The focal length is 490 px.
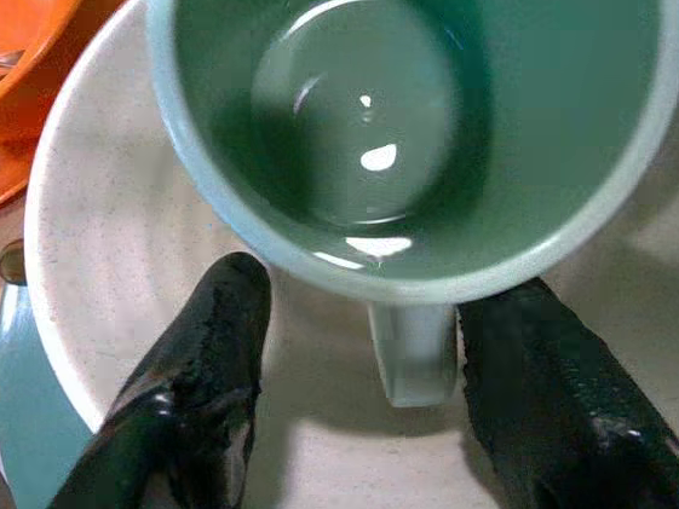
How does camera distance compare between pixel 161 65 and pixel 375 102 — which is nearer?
pixel 161 65

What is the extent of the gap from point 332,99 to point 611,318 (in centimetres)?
7.9

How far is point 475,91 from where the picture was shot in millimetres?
110

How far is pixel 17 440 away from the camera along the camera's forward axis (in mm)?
159

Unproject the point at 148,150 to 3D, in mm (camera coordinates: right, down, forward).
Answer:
(-50, -27, 125)

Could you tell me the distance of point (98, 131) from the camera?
0.383 feet

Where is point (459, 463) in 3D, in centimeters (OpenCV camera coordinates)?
(2.2, 3.9, 9.2)

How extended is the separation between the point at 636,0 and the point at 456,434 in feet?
0.261

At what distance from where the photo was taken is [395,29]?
115mm

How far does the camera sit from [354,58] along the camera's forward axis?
117 mm

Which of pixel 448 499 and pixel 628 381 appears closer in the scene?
pixel 628 381

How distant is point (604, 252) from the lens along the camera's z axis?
112 millimetres

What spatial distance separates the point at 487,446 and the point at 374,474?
2.3 centimetres

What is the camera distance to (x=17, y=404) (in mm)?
165

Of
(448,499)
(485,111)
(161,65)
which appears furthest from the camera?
(485,111)

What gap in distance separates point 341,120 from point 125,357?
0.074 m

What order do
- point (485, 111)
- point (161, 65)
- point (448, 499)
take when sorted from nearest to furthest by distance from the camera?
point (161, 65) → point (448, 499) → point (485, 111)

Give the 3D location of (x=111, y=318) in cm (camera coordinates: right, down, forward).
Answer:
(-5.2, 1.5, 11.1)

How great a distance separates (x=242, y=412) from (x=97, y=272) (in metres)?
0.063

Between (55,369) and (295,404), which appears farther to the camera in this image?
(295,404)

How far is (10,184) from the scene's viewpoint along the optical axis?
0.230 m

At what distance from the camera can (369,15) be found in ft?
0.376

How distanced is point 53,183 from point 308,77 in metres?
0.064
